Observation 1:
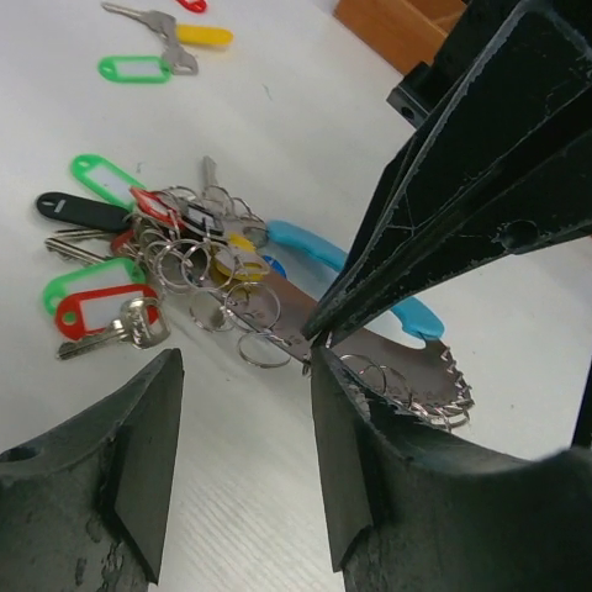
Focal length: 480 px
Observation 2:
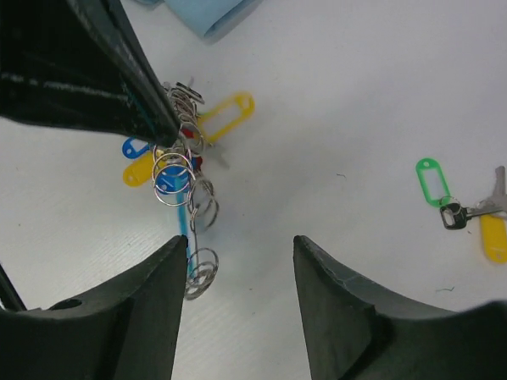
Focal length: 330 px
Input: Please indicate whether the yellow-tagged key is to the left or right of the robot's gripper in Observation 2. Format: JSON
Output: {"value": "right"}
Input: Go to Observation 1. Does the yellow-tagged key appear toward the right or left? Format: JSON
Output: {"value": "left"}
